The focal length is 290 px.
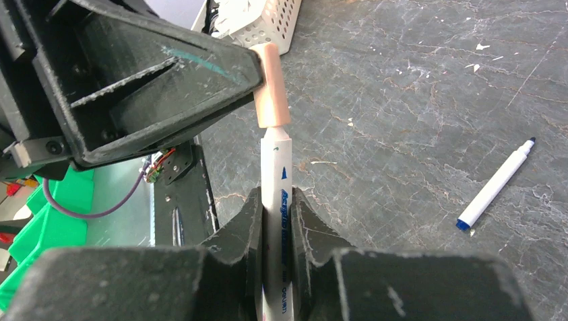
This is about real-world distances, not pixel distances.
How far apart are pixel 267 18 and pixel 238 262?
0.443 meters

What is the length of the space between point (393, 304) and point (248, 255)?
44 millimetres

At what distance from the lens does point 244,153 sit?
16.49 inches

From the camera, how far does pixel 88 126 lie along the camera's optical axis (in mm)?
119

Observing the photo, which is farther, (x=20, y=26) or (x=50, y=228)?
(x=50, y=228)

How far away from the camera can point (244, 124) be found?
0.454 meters

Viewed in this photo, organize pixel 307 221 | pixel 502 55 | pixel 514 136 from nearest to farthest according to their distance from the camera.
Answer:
pixel 307 221, pixel 514 136, pixel 502 55

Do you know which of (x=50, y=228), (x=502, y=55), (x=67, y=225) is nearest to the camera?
(x=502, y=55)

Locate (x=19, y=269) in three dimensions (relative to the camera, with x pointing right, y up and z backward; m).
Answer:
(-0.457, -0.189, -0.497)

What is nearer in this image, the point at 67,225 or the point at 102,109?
the point at 102,109

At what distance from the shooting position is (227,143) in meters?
0.457

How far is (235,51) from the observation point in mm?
102

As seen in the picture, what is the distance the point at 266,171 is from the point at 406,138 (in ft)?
0.683

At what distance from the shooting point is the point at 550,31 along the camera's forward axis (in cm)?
24.9

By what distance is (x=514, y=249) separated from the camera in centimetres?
19.5

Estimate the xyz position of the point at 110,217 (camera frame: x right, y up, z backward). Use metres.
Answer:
(-0.345, -0.112, -0.572)

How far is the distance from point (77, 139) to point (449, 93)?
0.969 feet

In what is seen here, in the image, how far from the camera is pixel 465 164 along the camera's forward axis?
23.8 centimetres

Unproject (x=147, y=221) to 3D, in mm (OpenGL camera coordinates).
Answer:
(-225, -101, -477)

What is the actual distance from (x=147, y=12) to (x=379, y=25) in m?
0.321

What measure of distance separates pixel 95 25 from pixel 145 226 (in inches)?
16.56

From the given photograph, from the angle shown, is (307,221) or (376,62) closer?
(307,221)

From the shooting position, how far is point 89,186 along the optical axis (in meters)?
0.692
